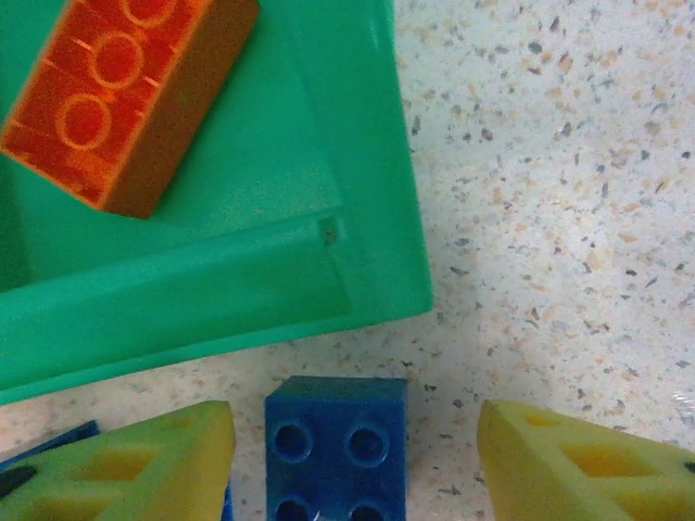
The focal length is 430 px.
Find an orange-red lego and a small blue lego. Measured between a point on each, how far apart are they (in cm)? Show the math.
Orange-red lego: pixel (119, 98), depth ≈ 9.9 cm
Small blue lego: pixel (337, 445), depth ≈ 9.1 cm
Offset in the image plane ≈ 9.4 cm
Depth offset = 9.9 - 9.1 = 0.8 cm
Straight-line distance = √(offset in the image plane² + depth offset²) = √(9.4² + 0.8²) = 9.4 cm
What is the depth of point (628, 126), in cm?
10.2
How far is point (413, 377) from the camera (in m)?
0.109
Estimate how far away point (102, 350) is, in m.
0.081
